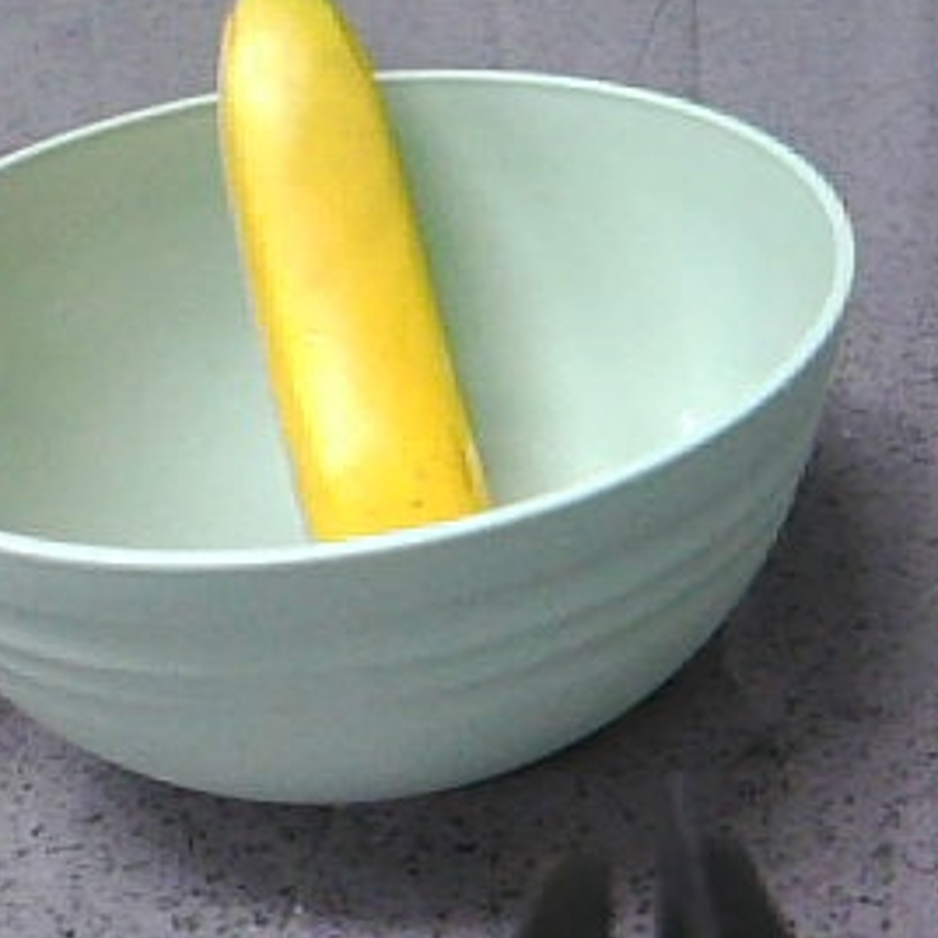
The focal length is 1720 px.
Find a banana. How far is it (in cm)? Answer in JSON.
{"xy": [372, 411], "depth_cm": 35.5}
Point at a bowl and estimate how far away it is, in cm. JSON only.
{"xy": [22, 365], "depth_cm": 38.1}
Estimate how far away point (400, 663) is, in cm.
26.6
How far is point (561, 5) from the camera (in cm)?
74.9
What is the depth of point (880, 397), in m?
0.462
